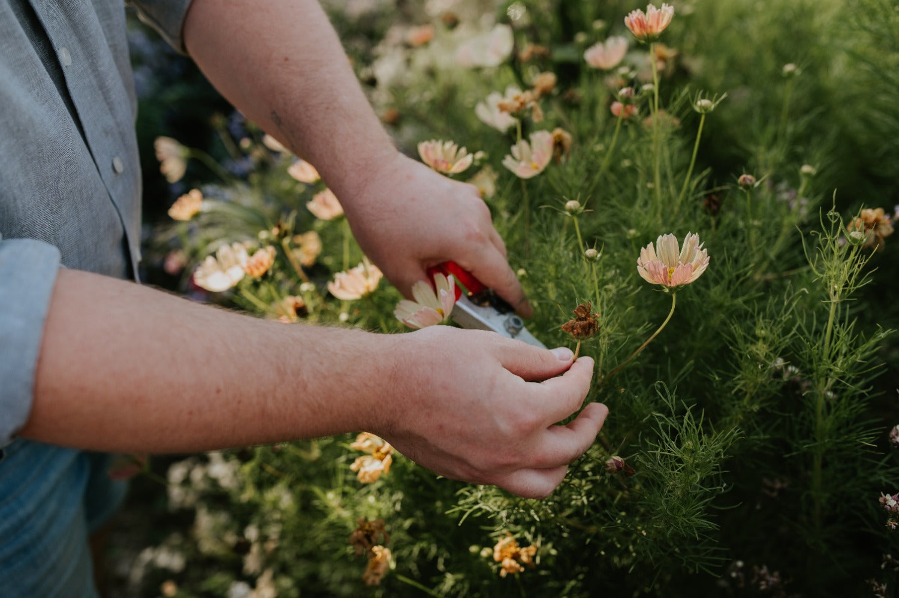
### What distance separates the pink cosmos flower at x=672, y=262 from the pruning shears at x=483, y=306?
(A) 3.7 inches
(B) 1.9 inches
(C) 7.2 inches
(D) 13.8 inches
C

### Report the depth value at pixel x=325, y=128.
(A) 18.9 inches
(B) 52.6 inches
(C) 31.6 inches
C

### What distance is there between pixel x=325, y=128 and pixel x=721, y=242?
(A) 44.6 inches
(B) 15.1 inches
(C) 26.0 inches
B

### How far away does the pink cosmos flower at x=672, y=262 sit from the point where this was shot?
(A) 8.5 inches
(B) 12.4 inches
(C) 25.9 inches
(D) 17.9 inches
C

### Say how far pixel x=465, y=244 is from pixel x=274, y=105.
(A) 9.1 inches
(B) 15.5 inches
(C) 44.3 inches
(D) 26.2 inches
A

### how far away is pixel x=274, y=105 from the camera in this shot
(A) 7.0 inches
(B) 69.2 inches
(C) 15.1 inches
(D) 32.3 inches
D

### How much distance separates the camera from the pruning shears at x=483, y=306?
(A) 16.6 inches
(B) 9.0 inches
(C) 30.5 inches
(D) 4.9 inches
C

